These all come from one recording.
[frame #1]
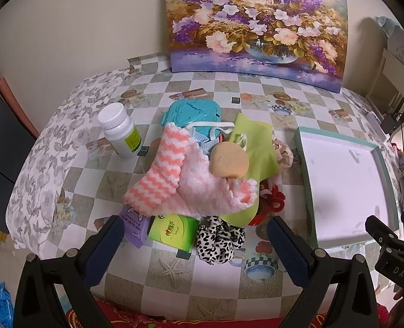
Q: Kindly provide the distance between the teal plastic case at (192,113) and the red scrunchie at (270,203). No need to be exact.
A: 178 millimeters
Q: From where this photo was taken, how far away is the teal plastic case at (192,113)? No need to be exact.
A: 240 millimeters
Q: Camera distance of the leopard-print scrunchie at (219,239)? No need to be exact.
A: 195 millimeters
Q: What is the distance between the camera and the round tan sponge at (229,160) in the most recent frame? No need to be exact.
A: 201 millimeters
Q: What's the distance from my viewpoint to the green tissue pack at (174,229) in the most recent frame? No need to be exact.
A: 215 millimeters
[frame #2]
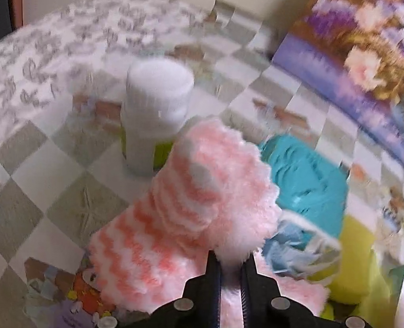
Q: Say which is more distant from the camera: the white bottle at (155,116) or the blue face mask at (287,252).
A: the white bottle
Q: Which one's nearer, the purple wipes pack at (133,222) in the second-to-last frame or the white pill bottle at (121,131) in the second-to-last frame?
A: the purple wipes pack
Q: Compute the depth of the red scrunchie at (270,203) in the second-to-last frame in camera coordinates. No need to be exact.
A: 235 millimeters
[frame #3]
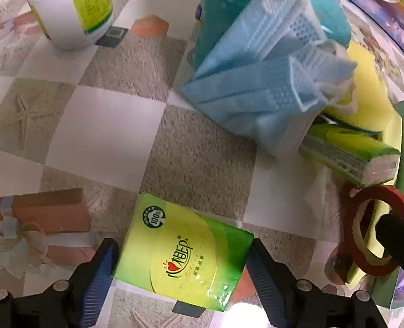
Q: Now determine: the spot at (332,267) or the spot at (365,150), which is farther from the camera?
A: the spot at (332,267)
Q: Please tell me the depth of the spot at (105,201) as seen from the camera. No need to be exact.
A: 121 millimeters
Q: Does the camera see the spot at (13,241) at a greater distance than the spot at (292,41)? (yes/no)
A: yes
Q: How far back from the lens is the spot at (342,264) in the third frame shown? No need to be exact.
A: 147 millimeters
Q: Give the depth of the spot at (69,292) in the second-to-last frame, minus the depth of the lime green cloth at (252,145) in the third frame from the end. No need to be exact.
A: -78 millimeters
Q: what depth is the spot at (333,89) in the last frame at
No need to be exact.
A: 82 millimeters
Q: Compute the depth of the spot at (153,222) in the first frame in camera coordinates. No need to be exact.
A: 222 millimeters
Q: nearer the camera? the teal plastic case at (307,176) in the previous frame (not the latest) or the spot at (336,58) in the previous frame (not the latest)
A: the teal plastic case at (307,176) in the previous frame (not the latest)
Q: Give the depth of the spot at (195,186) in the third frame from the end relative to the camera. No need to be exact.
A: 213 millimeters
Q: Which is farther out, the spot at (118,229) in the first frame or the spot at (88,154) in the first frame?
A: the spot at (88,154) in the first frame
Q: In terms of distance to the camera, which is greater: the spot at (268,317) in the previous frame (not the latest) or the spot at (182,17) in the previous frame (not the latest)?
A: the spot at (182,17) in the previous frame (not the latest)
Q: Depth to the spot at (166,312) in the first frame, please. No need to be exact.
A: 164 millimeters
